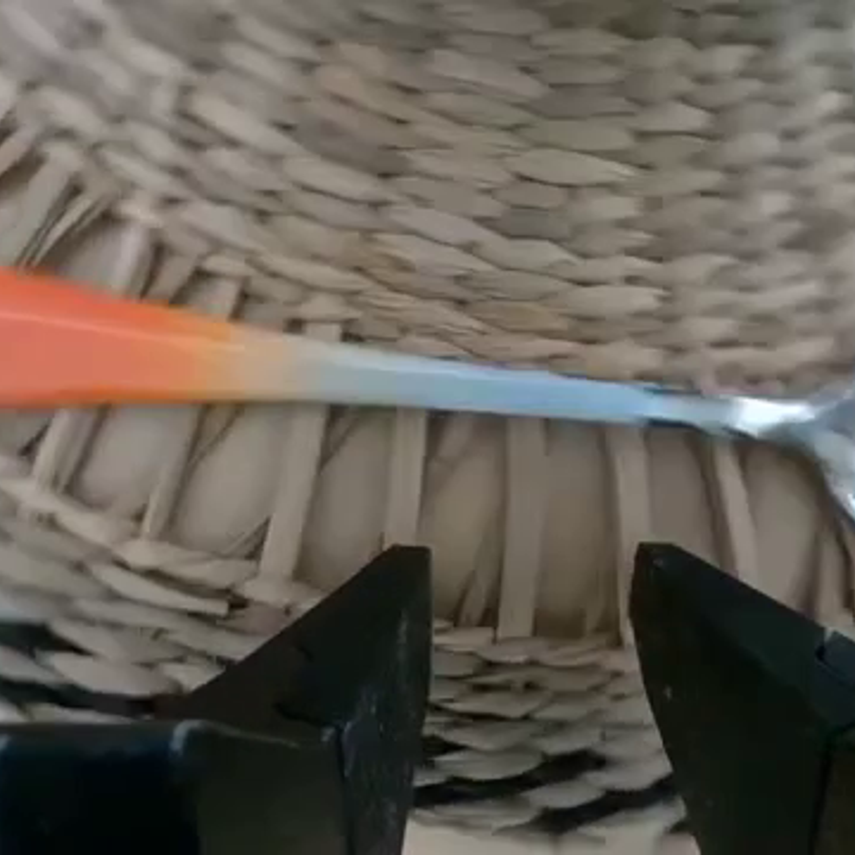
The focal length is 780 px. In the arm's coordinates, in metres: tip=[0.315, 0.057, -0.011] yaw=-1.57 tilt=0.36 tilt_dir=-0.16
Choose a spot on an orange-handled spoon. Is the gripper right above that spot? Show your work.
Orange-handled spoon: pixel (497, 378)
Where the gripper would land: (540, 567)
Offset right in the image ≈ -0.007 m
Offset up in the image ≈ 0.026 m
Image right, in the arm's axes = (cos(yaw), sin(yaw)) = (cos(-1.57), sin(-1.57)) = (0.001, -1.000)
Image up, in the arm's axes = (-sin(yaw), cos(yaw)) = (1.000, 0.001)
Move = offset right × image right + offset up × image up = -0.007 × (0.001, -1.000) + 0.026 × (1.000, 0.001) = (0.026, 0.007) m
Target = tip + move = (0.315, 0.057) + (0.026, 0.007) = (0.341, 0.064) m
Length of the move = √(0.026² + 0.007²) = 0.027 m
Lined up (within 0.02 m)? 0.027 ≥ 0.02, so no
